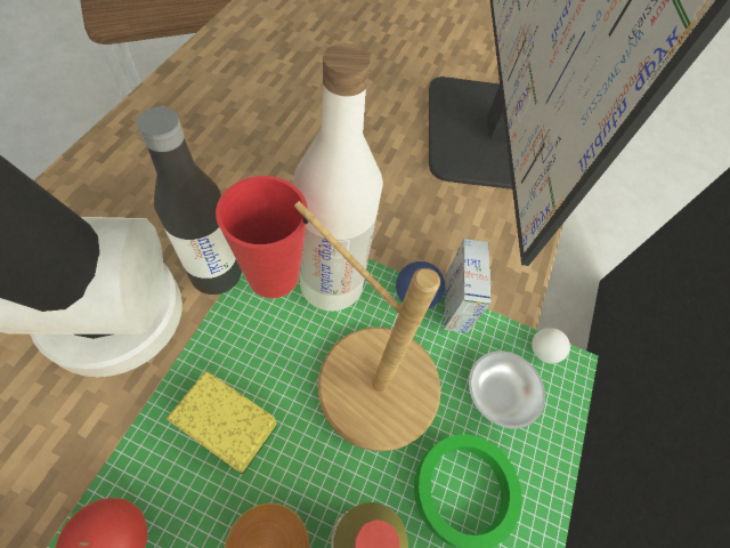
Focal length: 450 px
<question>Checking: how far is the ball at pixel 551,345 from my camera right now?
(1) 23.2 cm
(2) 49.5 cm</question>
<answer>2</answer>
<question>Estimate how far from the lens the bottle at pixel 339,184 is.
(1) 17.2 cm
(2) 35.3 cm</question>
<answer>2</answer>
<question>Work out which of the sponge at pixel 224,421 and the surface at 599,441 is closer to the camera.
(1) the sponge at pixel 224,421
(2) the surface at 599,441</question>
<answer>1</answer>
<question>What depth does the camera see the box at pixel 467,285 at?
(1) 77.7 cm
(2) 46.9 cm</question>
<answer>2</answer>
